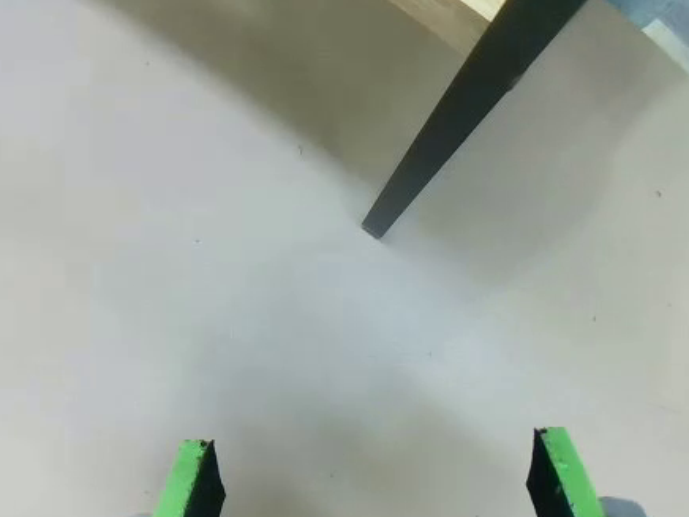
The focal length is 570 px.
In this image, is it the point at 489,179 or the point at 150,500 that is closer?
the point at 150,500

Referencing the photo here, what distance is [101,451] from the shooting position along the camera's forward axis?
8.91 inches

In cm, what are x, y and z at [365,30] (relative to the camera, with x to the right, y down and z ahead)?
(1.1, -11.7, 27.6)

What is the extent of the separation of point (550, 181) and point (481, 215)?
0.146 ft

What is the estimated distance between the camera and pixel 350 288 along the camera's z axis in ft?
0.83

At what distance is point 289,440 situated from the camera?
0.24 metres

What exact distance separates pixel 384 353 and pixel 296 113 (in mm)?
120

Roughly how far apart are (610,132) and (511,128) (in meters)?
0.06

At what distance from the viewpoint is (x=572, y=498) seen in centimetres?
9.9

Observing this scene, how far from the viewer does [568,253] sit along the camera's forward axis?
10.60 inches

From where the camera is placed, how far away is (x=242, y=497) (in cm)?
23.1

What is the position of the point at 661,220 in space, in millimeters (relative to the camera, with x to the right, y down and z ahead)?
(174, -23, 280)

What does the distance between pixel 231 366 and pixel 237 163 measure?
92 millimetres

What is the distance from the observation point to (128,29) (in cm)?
26.0

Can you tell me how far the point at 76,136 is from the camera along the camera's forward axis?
24.9 cm

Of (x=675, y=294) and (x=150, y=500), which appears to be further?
(x=675, y=294)

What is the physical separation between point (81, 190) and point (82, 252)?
3.0cm

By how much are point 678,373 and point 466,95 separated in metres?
0.23

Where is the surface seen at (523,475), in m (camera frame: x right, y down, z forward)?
(0.086, 0.102, 0.247)

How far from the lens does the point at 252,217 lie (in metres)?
0.25
